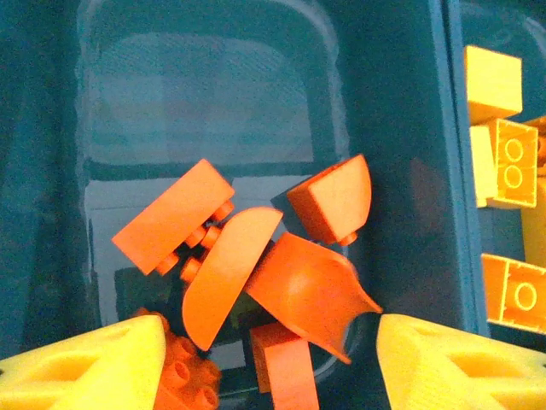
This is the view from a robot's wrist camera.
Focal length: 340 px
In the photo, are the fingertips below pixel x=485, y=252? Yep
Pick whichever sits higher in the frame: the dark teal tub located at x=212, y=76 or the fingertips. The dark teal tub located at x=212, y=76
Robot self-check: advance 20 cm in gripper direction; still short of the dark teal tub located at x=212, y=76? Nope
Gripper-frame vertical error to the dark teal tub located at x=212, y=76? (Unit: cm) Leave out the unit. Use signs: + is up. 5.7
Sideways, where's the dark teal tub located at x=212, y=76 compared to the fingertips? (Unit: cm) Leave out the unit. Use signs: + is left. 2.9
